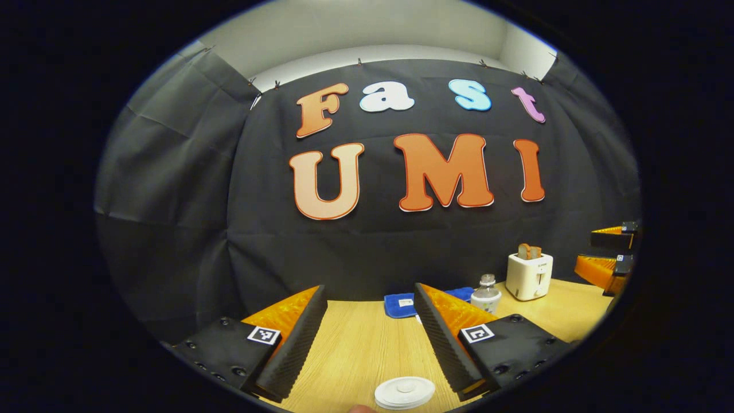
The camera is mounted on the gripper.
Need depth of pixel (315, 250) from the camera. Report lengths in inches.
Roughly 27.5 inches.

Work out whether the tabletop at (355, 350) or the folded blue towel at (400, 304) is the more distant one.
The folded blue towel is the farther one.

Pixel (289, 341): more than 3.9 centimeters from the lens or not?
yep

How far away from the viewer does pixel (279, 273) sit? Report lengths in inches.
Looks like 27.5 inches.

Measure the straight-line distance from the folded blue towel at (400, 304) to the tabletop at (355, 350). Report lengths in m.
Somewhere around 0.299 meters.

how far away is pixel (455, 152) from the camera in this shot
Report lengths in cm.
Roughly 61.2 centimeters.

